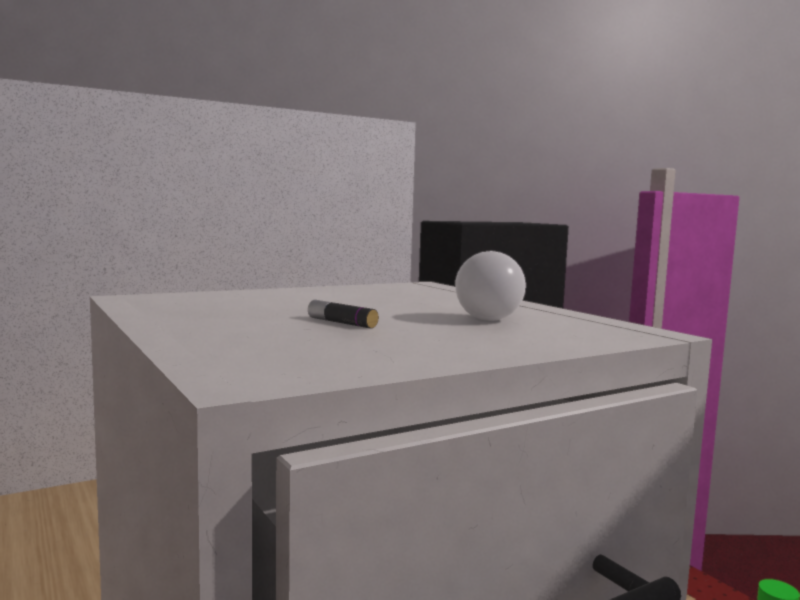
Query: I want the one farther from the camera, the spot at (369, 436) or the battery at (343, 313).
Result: spot at (369, 436)
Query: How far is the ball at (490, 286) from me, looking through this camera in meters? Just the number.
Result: 0.358
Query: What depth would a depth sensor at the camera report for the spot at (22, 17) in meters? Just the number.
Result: 2.265
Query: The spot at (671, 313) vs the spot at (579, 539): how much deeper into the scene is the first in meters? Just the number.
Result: 1.728
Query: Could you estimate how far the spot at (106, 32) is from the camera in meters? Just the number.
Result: 2.278
